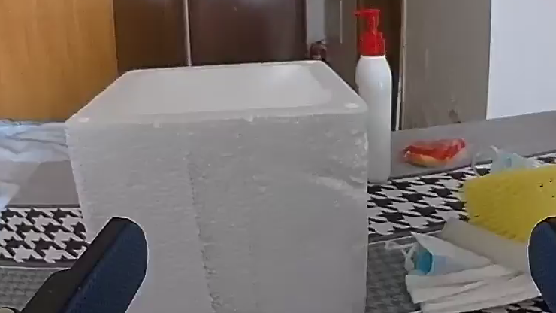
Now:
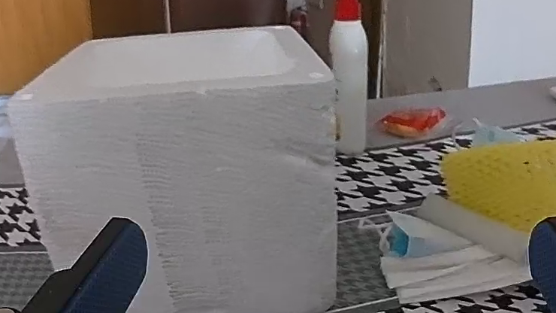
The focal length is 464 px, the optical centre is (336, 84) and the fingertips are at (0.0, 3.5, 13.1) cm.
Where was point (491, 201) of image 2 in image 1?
[509, 223]
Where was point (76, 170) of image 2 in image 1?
[128, 189]
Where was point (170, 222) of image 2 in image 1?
[214, 236]
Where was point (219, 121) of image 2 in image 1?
[264, 146]
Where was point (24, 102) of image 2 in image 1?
[82, 125]
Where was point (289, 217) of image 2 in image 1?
[325, 235]
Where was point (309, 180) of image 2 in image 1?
[344, 200]
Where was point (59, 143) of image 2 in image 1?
[114, 163]
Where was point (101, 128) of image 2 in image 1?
[153, 150]
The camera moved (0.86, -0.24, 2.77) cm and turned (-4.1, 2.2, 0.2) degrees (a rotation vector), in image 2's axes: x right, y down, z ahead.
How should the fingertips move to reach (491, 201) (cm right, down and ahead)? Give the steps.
Match in image 1: (509, 223)
Lens distortion: too large to triangulate
Depth ~ 32.6 cm
Right of the camera ~ 11.6 cm
Down from the camera ~ 8.8 cm
Offset = (right, down, depth) - fingertips = (11.6, 8.8, 32.6) - (0.0, 3.5, 13.1) = (11.6, 5.3, 19.5) cm
Would closing now pinch that exact spot? no
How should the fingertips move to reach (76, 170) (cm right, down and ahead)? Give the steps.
Match in image 1: (128, 189)
Lens distortion: too large to triangulate
Depth ~ 20.9 cm
Right of the camera ~ -13.4 cm
Down from the camera ~ 4.4 cm
Offset = (right, down, depth) - fingertips = (-13.4, 4.4, 20.9) - (0.0, 3.5, 13.1) = (-13.4, 0.9, 7.8) cm
Would closing now pinch that exact spot? no
